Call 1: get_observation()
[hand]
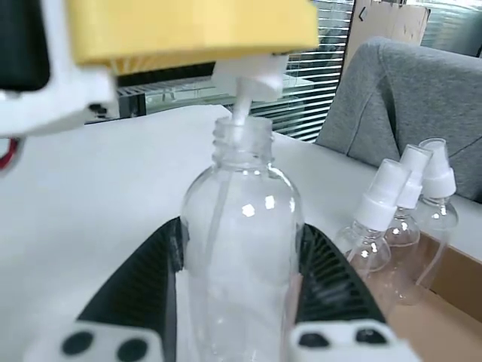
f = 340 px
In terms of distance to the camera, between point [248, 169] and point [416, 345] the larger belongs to point [416, 345].
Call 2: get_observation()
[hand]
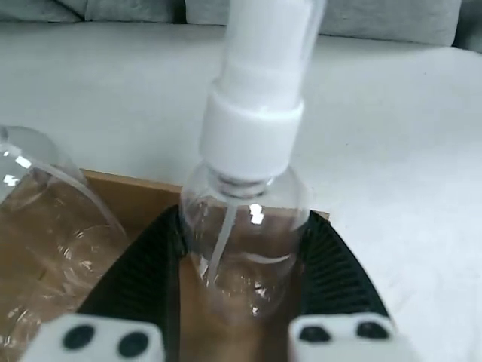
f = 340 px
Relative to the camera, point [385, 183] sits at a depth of 229 mm.
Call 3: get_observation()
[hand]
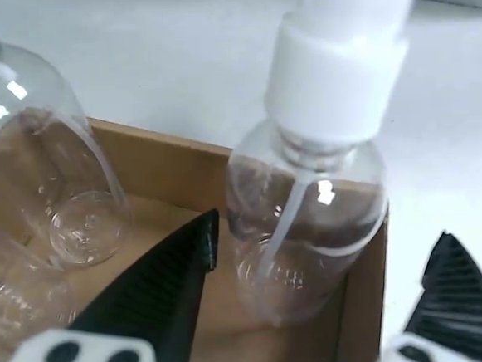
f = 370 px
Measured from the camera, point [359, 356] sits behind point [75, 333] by 47 mm.
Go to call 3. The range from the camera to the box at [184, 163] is 160 mm.
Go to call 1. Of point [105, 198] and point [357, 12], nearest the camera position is point [105, 198].
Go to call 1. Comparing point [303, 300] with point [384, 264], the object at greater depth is point [384, 264].
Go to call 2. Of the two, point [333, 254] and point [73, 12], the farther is point [73, 12].
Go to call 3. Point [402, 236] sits 187 mm from the camera.
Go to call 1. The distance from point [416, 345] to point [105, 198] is 353 mm.
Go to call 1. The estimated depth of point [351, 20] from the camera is 929 mm.
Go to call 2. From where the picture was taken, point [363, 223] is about 211 mm away.
